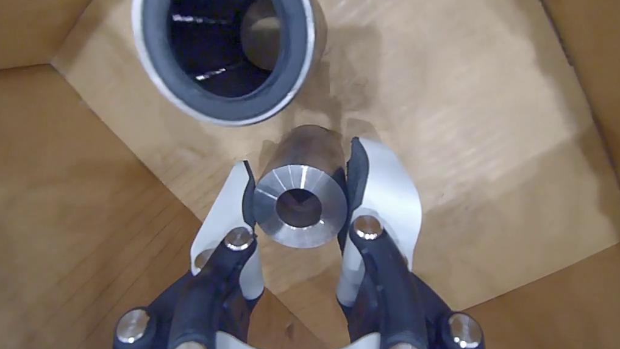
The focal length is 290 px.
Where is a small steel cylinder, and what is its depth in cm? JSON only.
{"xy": [299, 203], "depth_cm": 10.9}
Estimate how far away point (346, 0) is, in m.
0.13
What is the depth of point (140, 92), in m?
0.16
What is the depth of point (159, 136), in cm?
16.9
